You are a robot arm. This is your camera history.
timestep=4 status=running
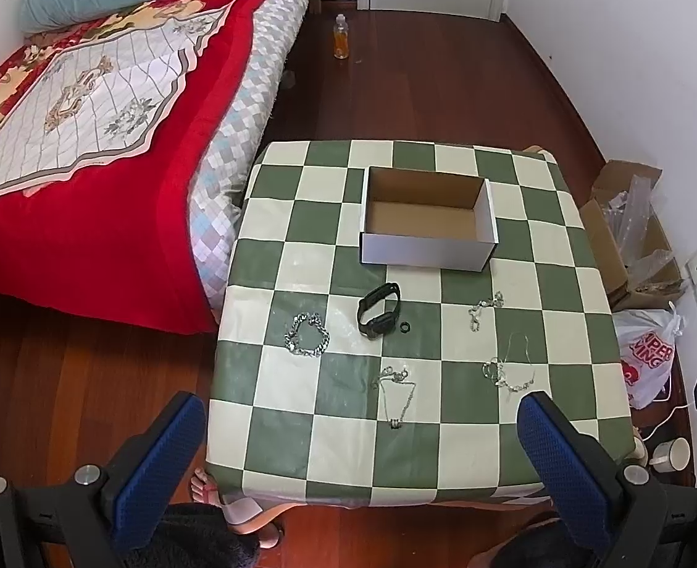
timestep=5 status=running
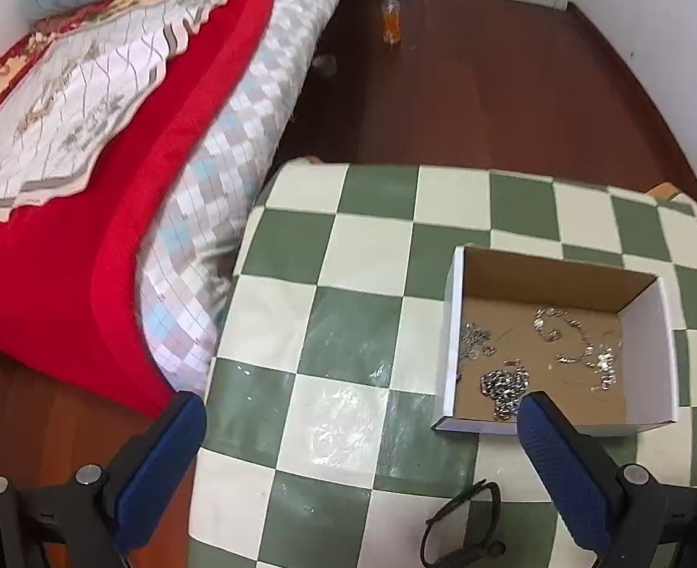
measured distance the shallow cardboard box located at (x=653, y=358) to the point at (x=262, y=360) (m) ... 0.318
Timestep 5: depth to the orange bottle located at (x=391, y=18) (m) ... 1.201
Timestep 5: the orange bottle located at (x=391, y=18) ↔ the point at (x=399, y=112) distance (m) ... 0.515
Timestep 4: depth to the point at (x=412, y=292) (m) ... 0.499
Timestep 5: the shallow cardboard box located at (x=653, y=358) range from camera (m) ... 0.218
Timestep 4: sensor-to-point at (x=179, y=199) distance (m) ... 0.532
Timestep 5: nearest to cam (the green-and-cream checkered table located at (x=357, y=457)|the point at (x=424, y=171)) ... green-and-cream checkered table located at (x=357, y=457)
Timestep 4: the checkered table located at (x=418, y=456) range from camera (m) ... 0.398
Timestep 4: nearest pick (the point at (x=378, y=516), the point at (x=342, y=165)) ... point at (x=342, y=165)
